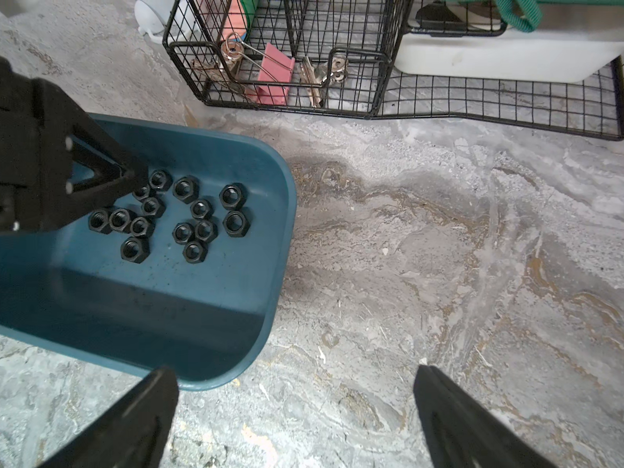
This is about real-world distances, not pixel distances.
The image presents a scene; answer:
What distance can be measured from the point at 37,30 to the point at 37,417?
0.433 metres

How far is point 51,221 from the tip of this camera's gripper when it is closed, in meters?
0.129

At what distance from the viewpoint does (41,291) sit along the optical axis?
22.7 centimetres

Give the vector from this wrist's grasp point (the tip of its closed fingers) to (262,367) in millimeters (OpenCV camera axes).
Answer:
(-38, 56, 125)

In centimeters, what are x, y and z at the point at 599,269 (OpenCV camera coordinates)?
(23.6, 2.7, 22.9)

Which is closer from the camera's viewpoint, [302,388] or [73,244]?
[302,388]

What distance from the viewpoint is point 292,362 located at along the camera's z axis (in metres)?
0.221

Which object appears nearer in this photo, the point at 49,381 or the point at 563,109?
the point at 49,381

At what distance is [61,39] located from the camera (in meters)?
0.317

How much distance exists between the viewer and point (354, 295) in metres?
0.231

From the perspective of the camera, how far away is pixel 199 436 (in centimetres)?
21.1

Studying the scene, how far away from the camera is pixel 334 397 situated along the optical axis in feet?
0.703

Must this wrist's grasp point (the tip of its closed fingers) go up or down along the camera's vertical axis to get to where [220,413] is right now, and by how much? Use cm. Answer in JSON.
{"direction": "down", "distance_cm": 8.9}

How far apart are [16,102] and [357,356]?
9.71 inches

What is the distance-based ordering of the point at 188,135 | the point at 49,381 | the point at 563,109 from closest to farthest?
the point at 188,135 → the point at 49,381 → the point at 563,109

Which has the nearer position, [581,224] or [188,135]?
[188,135]

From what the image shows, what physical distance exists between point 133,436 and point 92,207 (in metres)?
0.118

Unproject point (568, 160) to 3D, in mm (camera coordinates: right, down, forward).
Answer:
(233, -63, 251)

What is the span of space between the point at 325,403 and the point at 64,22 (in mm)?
524

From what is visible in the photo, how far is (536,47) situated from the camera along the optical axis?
8.49 inches

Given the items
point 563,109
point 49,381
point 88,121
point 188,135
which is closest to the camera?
point 88,121

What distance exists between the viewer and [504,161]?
0.254 metres

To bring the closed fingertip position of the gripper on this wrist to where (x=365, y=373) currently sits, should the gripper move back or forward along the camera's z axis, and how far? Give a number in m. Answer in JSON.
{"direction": "forward", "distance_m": 0.122}

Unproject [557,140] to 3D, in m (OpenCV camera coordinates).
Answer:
(0.228, -0.082, 0.256)

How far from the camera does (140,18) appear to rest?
299mm

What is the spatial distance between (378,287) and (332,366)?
0.240 ft

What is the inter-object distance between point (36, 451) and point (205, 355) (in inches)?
6.77
